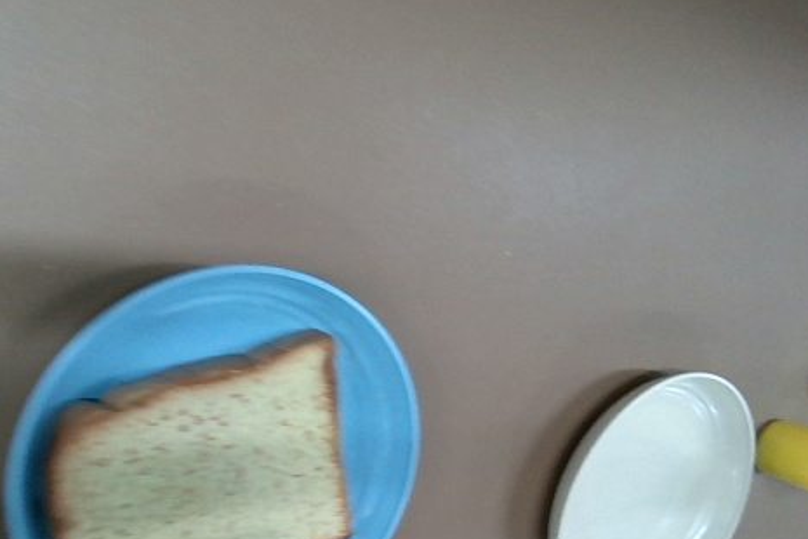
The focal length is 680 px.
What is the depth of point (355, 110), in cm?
32.6
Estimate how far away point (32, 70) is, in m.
0.261
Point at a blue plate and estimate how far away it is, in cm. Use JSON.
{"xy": [212, 312], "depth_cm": 31.0}
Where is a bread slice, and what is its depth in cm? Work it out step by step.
Location: (202, 473)
Opposite edges: (51, 521), (340, 436)
Size in the image = √((340 - 51)² + (521 - 436)²) = 301 px
True size ≈ 14.1 cm
Distance from the camera = focal length × true size / size in the image = 680 × 14.1 / 301 = 31.9 cm
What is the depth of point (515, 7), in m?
0.351
